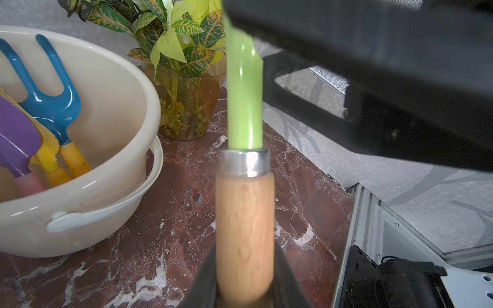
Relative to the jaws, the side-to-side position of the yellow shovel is 241 mm left.
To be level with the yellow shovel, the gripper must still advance 119 mm.
